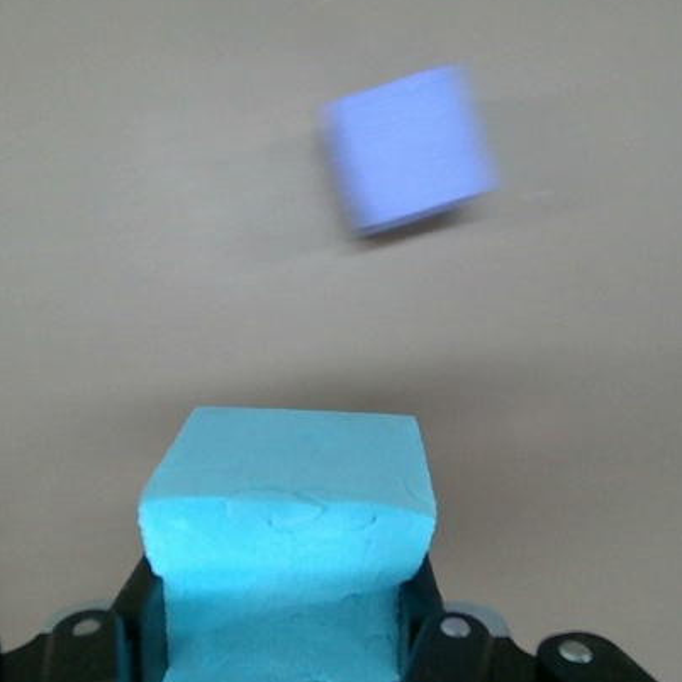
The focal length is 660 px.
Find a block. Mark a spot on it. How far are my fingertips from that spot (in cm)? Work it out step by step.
Where the fingertips would meet: pixel (288, 569), depth ≈ 16.4 cm
Block: pixel (409, 148), depth ≈ 29.5 cm
Ahead = object depth − fingertip depth = 29.5 − 16.4 = 13.1 cm
Right of the fingertips ≈ 4.6 cm
Down from the fingertips ≈ -14.0 cm
Distance = √(ahead² + right² + down²) = √(13.1² + 4.6² + (-14.0)²) = 19.7 cm
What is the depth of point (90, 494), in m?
0.358
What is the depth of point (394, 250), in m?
0.356
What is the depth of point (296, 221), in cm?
35.3
